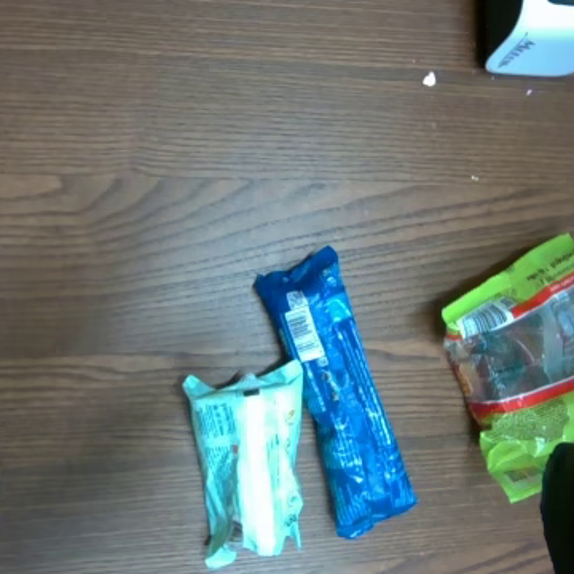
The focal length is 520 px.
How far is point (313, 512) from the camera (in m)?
0.375
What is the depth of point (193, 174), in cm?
37.0
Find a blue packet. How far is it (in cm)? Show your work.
Pixel: (303, 295)
Edges: (294, 268), (379, 520)
Size in pixels = sqrt((379 - 294)^2 + (520 - 268)^2) = 266 px
True size: about 18.6 cm
Depth = focal length * true size / size in pixels = 520 * 18.6 / 266 = 36.4 cm
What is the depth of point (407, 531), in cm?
38.8
